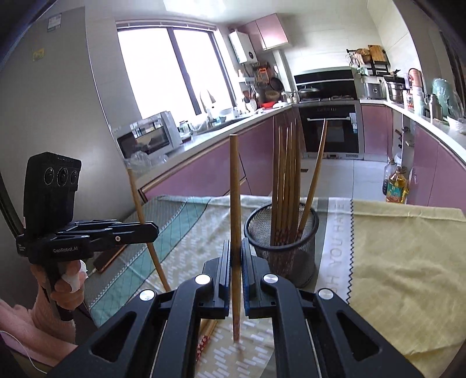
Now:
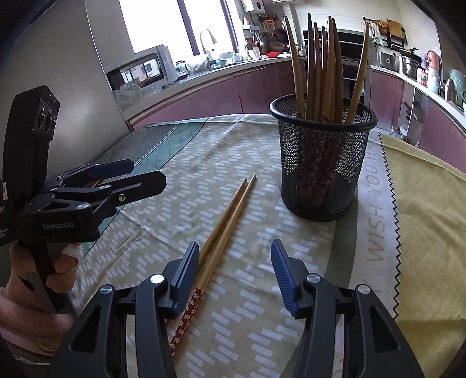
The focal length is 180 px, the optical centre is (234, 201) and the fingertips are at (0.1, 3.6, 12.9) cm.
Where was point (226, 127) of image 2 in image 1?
[224, 210]
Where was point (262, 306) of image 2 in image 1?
[244, 345]
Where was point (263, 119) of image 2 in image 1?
[253, 202]
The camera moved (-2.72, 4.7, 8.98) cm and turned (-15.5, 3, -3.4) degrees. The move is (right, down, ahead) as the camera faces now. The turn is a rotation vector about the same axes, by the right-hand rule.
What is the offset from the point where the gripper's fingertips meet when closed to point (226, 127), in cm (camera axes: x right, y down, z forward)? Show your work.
Same point in image 1: (224, 210)
Lens distortion: too large to triangulate
Depth ≈ 32.1 cm
Right of the camera ≈ -1.5 cm
Down from the camera ≈ -14.0 cm
From the fingertips = (right, down, depth) − fingertips = (-1.5, -14.0, 32.1) − (0.1, 3.6, 12.9) = (-1.6, -17.6, 19.2) cm
Would closing now pinch that exact spot? no
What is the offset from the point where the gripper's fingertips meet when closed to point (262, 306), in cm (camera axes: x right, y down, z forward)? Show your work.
Same point in image 1: (244, 345)
Lens distortion: too large to triangulate
Depth ≈ 11.6 cm
Right of the camera ≈ 2.1 cm
Down from the camera ≈ 7.9 cm
From the fingertips = (right, down, depth) − fingertips = (2.1, 7.9, 11.6) − (0.1, 3.6, 12.9) = (2.0, 4.3, -1.3) cm
Would closing now pinch that exact spot? no
